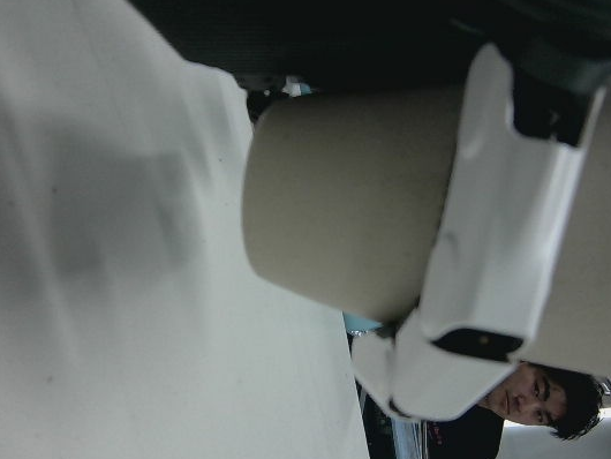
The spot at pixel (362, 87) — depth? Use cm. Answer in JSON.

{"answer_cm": 10.5}

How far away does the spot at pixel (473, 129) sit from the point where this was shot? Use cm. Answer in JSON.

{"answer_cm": 7.7}

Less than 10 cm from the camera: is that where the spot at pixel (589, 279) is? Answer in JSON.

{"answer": true}

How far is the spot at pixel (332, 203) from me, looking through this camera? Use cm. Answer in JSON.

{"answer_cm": 10.0}

